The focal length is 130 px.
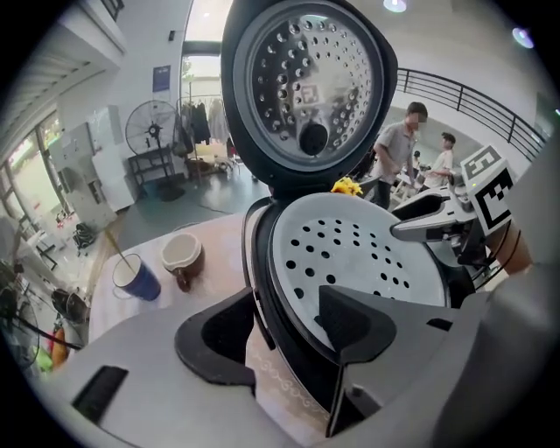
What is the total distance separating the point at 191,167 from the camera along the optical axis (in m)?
2.11

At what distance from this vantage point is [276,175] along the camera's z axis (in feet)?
0.51

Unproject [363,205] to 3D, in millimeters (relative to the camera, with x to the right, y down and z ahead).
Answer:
(98, -22, 152)

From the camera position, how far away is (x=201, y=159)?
222.8 centimetres

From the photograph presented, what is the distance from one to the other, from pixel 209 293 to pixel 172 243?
142mm

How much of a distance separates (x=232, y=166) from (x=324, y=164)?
283.1 cm

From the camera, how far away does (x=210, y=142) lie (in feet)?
6.78

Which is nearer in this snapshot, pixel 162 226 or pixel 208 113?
pixel 162 226

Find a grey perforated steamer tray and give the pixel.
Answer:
(359,255)

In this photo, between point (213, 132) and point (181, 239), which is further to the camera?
point (213, 132)

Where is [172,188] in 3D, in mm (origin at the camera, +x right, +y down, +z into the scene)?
(-1914, -590, 1845)

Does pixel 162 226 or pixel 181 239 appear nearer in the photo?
pixel 181 239

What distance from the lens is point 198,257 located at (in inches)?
9.70

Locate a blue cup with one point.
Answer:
(135, 275)

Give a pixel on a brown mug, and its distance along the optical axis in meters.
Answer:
(181,256), 0.238 meters

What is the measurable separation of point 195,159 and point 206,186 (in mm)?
645

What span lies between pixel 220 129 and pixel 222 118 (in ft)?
0.63

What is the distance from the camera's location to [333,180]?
159mm

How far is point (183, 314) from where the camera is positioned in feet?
0.64

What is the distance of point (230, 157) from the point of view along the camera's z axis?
8.692 ft
